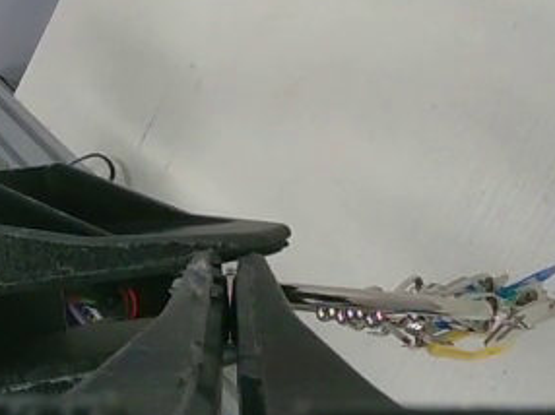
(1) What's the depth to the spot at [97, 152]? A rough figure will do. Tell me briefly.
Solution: Looks like 646mm.
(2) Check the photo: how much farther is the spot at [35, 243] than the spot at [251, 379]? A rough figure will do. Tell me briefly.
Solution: by 62mm
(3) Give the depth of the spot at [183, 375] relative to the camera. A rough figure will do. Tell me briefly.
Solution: Somewhere near 86mm.
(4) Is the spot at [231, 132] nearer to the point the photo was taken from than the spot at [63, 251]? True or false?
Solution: false
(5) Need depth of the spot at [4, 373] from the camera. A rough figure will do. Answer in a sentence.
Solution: I'd say 160mm.
